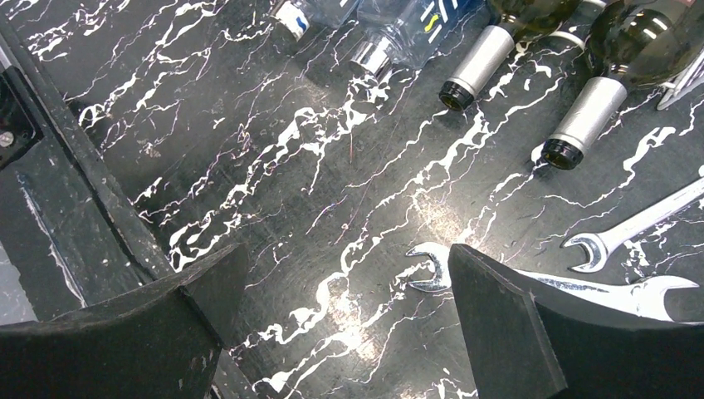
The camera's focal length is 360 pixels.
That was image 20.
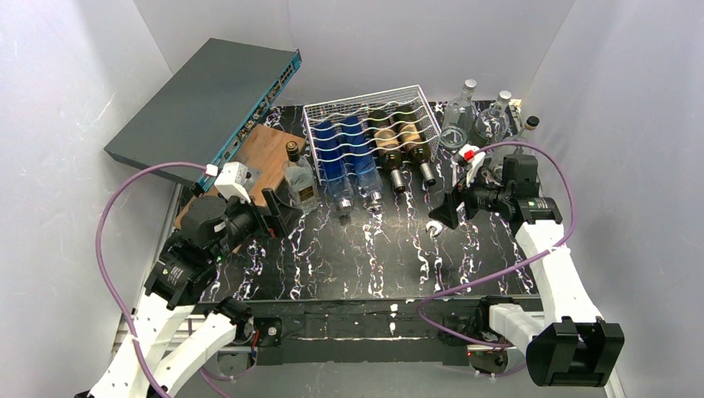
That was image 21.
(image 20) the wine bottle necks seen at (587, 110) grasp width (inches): 1
